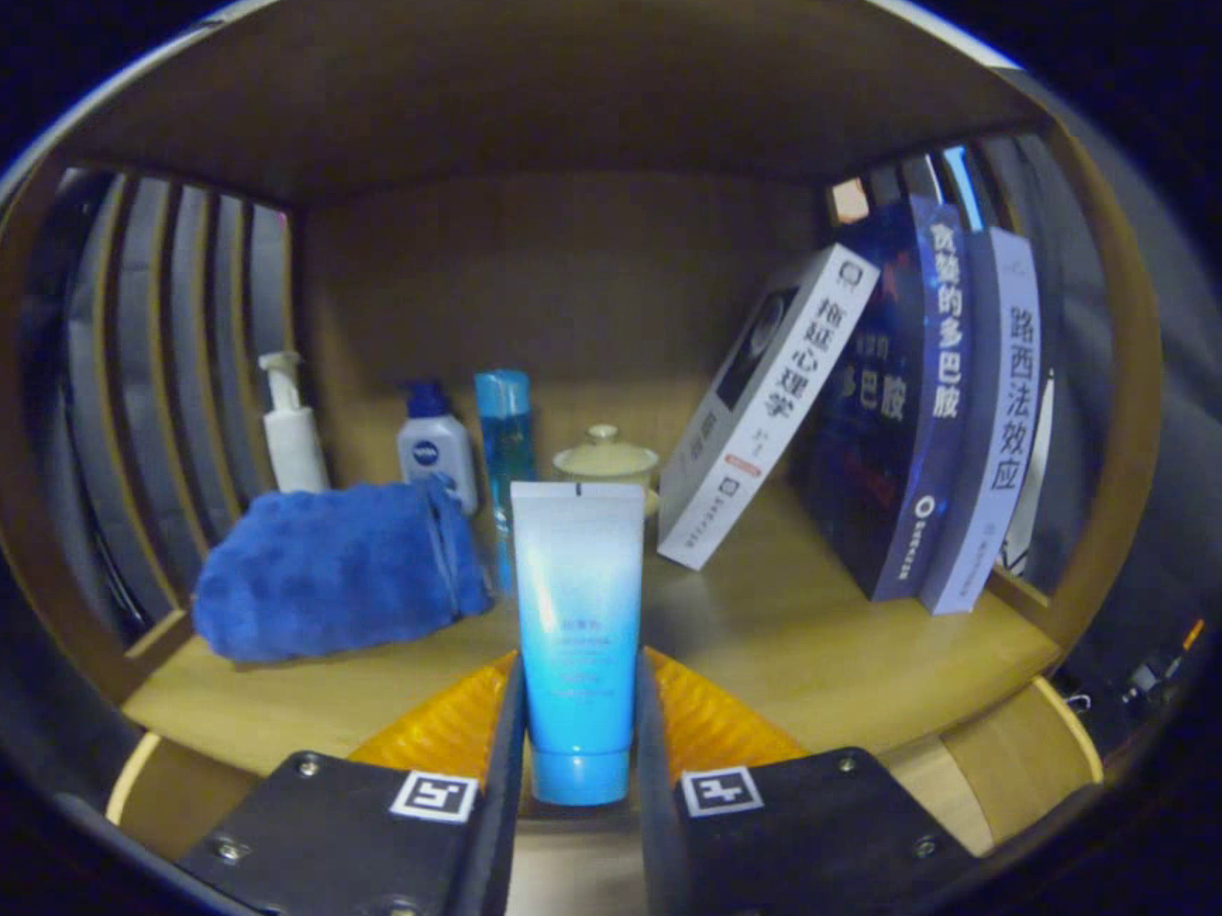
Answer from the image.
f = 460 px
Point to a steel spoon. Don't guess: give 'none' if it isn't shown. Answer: none
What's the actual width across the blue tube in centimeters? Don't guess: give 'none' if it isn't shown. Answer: 3.5
